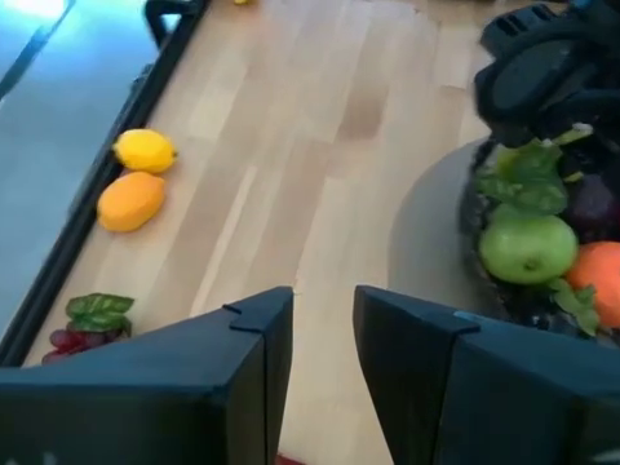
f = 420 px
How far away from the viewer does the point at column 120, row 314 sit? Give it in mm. 373
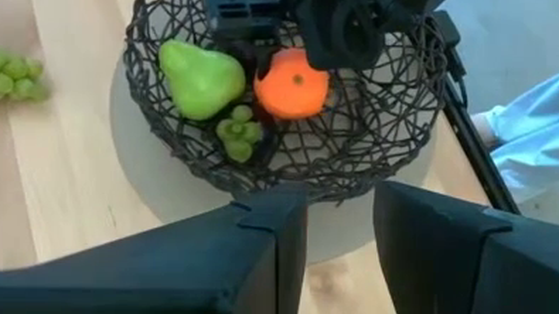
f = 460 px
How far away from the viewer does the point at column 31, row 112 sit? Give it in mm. 496
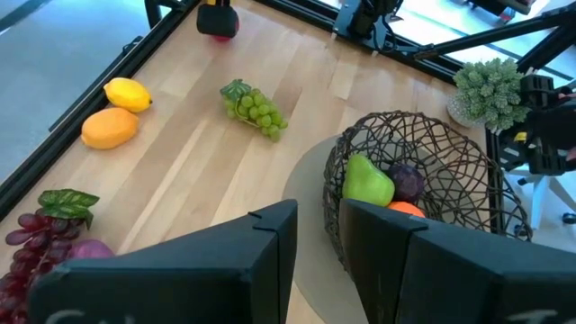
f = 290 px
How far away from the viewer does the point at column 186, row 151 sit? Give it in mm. 475
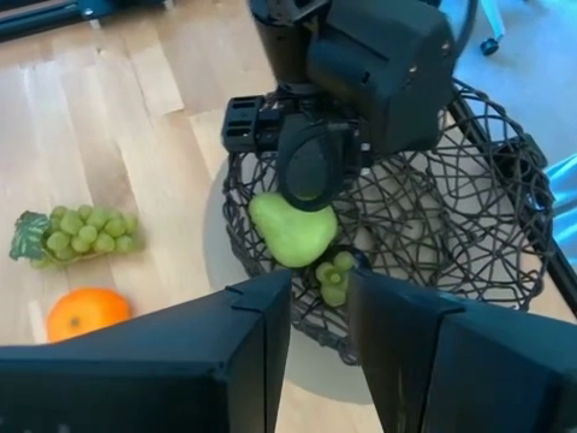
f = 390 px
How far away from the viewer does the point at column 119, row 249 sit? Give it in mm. 411
